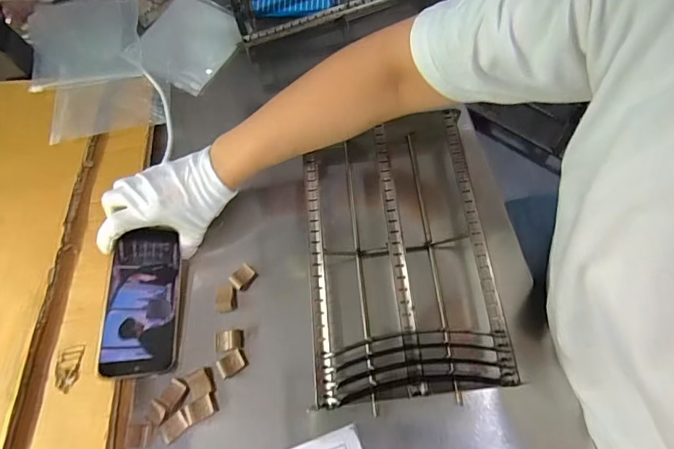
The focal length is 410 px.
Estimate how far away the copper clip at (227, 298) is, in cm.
48.5
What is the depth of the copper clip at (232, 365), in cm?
45.0
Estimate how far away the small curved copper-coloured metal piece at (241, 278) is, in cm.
49.0
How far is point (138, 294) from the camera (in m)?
0.46
